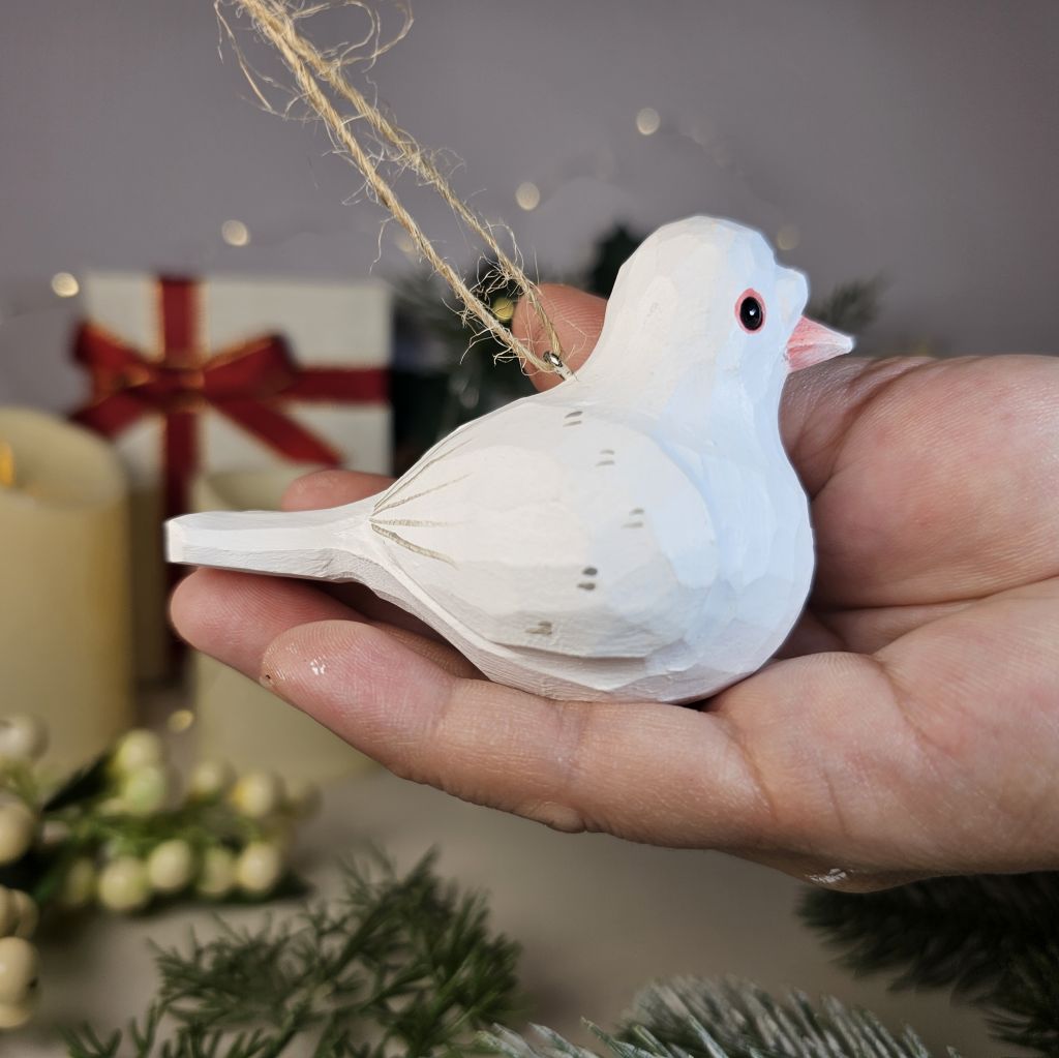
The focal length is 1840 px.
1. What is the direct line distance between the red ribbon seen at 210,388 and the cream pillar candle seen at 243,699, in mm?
Looks like 130mm.
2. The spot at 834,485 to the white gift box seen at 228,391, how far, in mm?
Estimated: 264mm.
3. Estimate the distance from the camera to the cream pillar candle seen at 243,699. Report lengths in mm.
Roughly 658mm.
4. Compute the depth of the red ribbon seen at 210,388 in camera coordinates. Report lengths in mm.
Approximately 712mm.
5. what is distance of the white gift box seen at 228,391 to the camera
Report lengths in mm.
715mm from the camera.
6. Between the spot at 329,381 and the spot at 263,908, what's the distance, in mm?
Roughly 217mm.
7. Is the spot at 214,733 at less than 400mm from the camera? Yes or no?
No.
